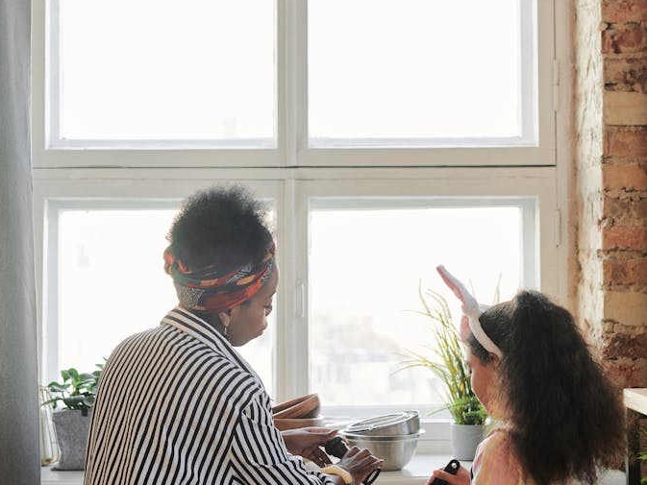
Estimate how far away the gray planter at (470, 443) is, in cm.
249.2
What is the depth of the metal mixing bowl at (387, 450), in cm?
239.8
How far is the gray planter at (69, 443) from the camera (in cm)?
247.3
